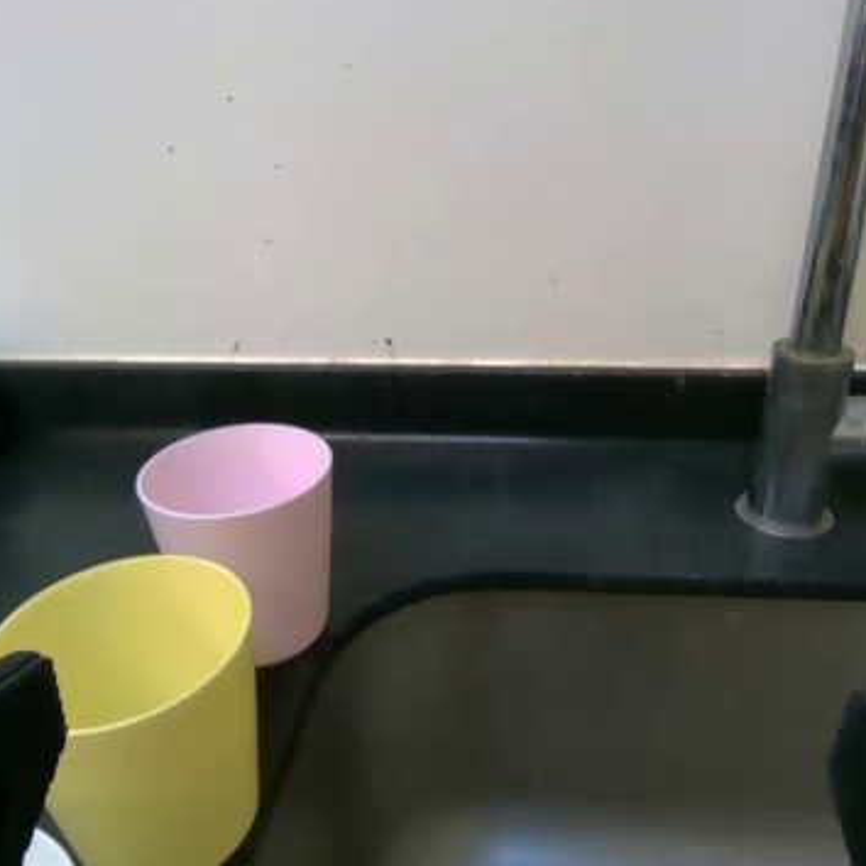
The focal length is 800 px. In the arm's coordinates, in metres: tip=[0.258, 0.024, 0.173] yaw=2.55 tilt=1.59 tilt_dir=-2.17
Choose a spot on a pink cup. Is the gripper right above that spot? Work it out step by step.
Pink cup: pixel (238, 534)
Where the gripper would land: below the picture
Gap right in the picture: about -0.086 m
Gap up in the picture: about 0.172 m
Picture right, in the arm's axes = (cos(yaw), sin(yaw)) = (cos(2.55), sin(2.55)) = (-0.830, 0.558)
Picture up, in the arm's axes = (-sin(yaw), cos(yaw)) = (-0.558, -0.830)
Move = gap right * picture right + gap up * picture up = -0.086 * (-0.830, 0.558) + 0.172 * (-0.558, -0.830) = (-0.025, -0.191) m
New position = tip + move = (0.258, 0.024) + (-0.025, -0.191) = (0.233, -0.167) m
Length of the move = sqrt((-0.025)^2 + (-0.191)^2) = 0.193 m
Lined up (within 0.02 m)? 0.193 >= 0.02, so no
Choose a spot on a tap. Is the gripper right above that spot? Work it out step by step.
Tap: pixel (835, 277)
Where the gripper would land: below the picture
Gap right in the picture: about 0.166 m
Gap up in the picture: about 0.279 m
Picture right, in the arm's axes = (cos(yaw), sin(yaw)) = (cos(2.55), sin(2.55)) = (-0.830, 0.558)
Picture up, in the arm's axes = (-sin(yaw), cos(yaw)) = (-0.558, -0.830)
Move = gap right * picture right + gap up * picture up = 0.166 * (-0.830, 0.558) + 0.279 * (-0.558, -0.830) = (-0.293, -0.139) m
New position = tip + move = (0.258, 0.024) + (-0.293, -0.139) = (-0.035, -0.115) m
Length of the move = sqrt((-0.293)^2 + (-0.139)^2) = 0.324 m
Lined up (within 0.02 m)? 0.324 >= 0.02, so no
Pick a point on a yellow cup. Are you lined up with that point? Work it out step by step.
Yellow cup: pixel (125, 695)
Where the gripper would land: below the picture
Gap right in the picture: about -0.119 m
Gap up in the picture: about 0.126 m
Picture right, in the arm's axes = (cos(yaw), sin(yaw)) = (cos(2.55), sin(2.55)) = (-0.830, 0.558)
Picture up, in the arm's axes = (-sin(yaw), cos(yaw)) = (-0.558, -0.830)
Move = gap right * picture right + gap up * picture up = -0.119 * (-0.830, 0.558) + 0.126 * (-0.558, -0.830) = (0.028, -0.171) m
New position = tip + move = (0.258, 0.024) + (0.028, -0.171) = (0.286, -0.147) m
Length of the move = sqrt(0.028^2 + (-0.171)^2) = 0.173 m
Lined up (within 0.02 m)? 0.173 >= 0.02, so no
